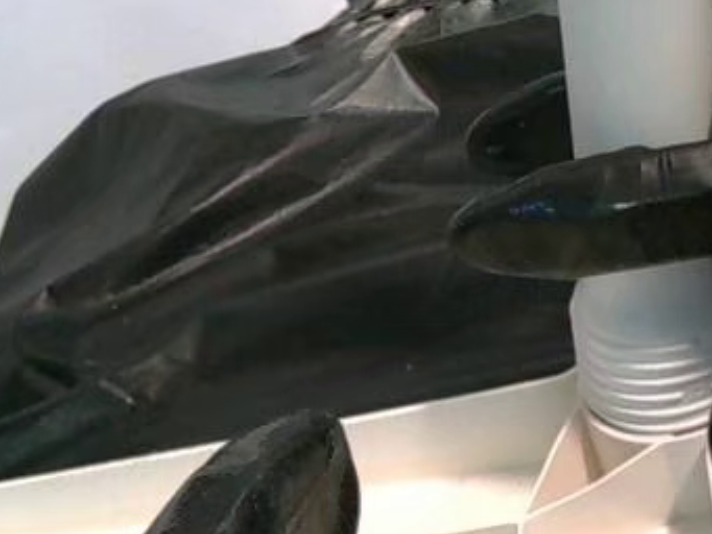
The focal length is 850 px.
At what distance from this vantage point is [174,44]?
28.71 inches

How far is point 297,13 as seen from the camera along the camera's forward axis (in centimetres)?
84.5

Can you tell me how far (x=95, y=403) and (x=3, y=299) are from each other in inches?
5.73

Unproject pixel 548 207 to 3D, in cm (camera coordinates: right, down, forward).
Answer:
(4.2, -1.3, 18.2)

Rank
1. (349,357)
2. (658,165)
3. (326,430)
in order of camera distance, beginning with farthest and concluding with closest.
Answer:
(349,357) > (658,165) > (326,430)

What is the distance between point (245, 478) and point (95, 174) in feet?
1.667

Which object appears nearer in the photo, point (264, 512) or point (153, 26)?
point (264, 512)

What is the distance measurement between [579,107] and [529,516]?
10.6 cm

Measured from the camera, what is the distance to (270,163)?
483mm

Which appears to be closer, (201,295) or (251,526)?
(251,526)

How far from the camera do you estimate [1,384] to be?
40.5cm

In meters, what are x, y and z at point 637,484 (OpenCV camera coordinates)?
(0.076, 0.059, 0.217)

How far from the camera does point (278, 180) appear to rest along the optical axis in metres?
0.468

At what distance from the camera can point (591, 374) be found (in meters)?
0.224

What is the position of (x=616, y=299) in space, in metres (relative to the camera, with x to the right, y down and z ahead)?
(0.066, 0.008, 0.207)

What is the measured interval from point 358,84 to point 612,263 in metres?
0.353

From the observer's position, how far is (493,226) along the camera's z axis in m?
0.189

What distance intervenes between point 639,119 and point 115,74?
0.572 m

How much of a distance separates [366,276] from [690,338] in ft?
0.615

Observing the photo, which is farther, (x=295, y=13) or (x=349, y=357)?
(x=295, y=13)

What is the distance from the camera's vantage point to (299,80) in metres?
0.563

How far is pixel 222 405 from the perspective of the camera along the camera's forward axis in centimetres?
33.9

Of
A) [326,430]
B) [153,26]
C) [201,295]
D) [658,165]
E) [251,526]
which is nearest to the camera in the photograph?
[251,526]
